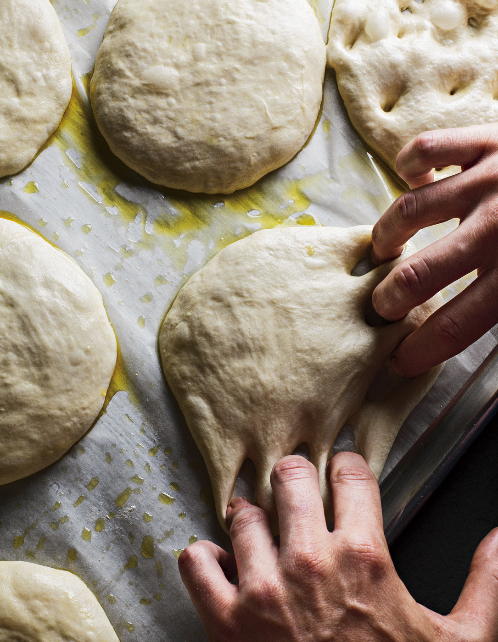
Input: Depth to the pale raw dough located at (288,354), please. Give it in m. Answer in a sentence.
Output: The depth of the pale raw dough located at (288,354) is 0.265 m.
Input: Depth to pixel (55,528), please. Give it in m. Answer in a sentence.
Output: The depth of pixel (55,528) is 0.264 m.
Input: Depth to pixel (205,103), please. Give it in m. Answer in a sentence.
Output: The depth of pixel (205,103) is 0.279 m.
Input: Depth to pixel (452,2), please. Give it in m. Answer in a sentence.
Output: The depth of pixel (452,2) is 0.300 m.
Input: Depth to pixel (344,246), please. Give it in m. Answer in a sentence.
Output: The depth of pixel (344,246) is 0.276 m.
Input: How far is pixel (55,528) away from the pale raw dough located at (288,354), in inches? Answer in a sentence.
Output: The vector from pixel (55,528) to the pale raw dough located at (288,354) has a length of 4.4 in.
